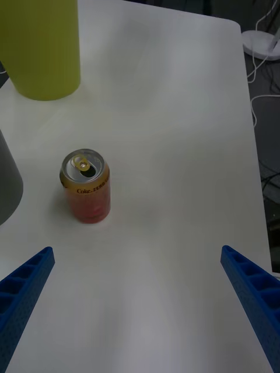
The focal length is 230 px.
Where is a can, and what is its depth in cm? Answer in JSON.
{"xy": [85, 186], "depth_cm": 28.5}
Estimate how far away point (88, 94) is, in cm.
55.6
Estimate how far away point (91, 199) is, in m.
0.307
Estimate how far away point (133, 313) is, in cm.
32.8
